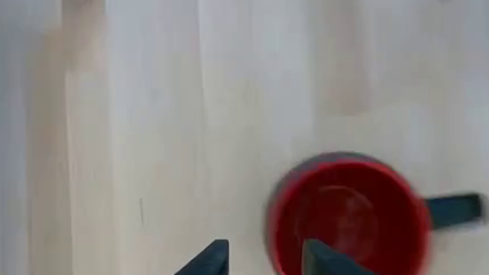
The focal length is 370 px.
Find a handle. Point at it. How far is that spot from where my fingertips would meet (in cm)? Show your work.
Where the fingertips would meet: pixel (264, 253), depth: about 11.0 cm
Handle: pixel (457, 209), depth: about 28.5 cm
Ahead = object depth - fingertip depth = 28.5 - 11.0 = 17.5 cm
Right of the fingertips: about 16.6 cm
Down from the fingertips: about -0.3 cm
Distance = sqrt(ahead^2 + right^2 + down^2) = sqrt(17.5^2 + 16.6^2 + (-0.3)^2) = 24.1 cm
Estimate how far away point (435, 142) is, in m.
0.292
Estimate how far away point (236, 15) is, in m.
0.332
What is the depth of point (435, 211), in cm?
28.8
